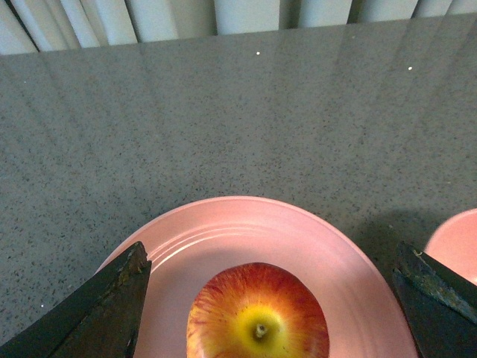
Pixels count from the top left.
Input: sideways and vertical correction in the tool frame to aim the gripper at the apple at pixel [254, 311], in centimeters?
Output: To center the apple at pixel [254, 311] on the tool axis, the gripper moves 0.1 cm to the left and 4.9 cm down.
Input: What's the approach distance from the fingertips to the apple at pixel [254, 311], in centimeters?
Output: About 1.1 cm along the axis.
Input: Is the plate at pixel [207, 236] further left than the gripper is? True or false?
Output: true
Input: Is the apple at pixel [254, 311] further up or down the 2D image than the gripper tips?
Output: The apple at pixel [254, 311] is further down in the 2D image.
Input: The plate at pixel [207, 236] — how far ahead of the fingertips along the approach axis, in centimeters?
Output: The plate at pixel [207, 236] is 9.5 cm ahead.
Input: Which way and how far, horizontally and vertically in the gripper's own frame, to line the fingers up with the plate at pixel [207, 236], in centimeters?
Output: It's 3.2 cm to the left and 7.6 cm down in the gripper's frame.
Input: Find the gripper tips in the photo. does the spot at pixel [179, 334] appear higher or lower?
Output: In the photo, the spot at pixel [179, 334] appears lower than the gripper tips.
